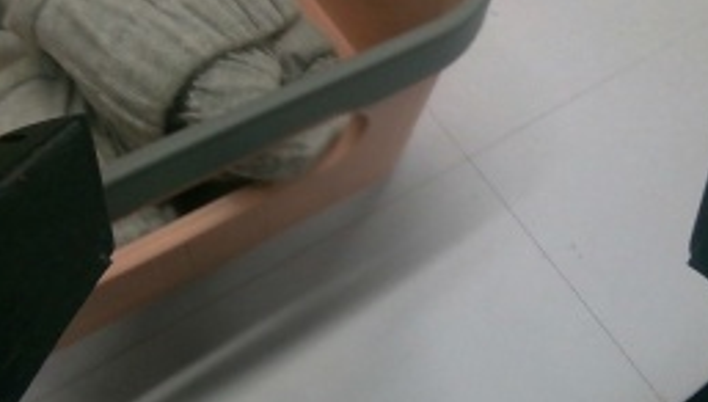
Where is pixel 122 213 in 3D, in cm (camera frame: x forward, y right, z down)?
(11.6, -4.5, 0.2)

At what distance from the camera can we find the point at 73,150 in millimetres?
79

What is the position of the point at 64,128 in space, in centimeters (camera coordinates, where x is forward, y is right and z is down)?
(7.8, -3.8, -1.0)

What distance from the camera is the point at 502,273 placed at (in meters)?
0.20

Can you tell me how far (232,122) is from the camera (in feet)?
0.39

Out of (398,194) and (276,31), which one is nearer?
(276,31)

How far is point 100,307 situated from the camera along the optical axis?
0.532 feet

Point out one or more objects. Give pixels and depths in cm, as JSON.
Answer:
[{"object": "bin", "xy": [425, 50], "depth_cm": 13.5}, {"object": "cloth", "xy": [108, 15], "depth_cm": 13.9}]

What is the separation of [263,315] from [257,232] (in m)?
0.03

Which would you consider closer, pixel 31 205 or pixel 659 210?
pixel 31 205

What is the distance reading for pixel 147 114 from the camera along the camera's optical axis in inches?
5.29

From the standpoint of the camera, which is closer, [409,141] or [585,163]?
[409,141]

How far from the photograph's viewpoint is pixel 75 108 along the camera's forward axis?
0.514 feet

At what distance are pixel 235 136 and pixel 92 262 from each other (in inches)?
1.75

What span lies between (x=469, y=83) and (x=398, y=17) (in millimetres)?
52

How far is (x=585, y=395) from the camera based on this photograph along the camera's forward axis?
18.8 cm

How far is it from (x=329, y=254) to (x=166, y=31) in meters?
0.09

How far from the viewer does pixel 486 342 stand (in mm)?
193
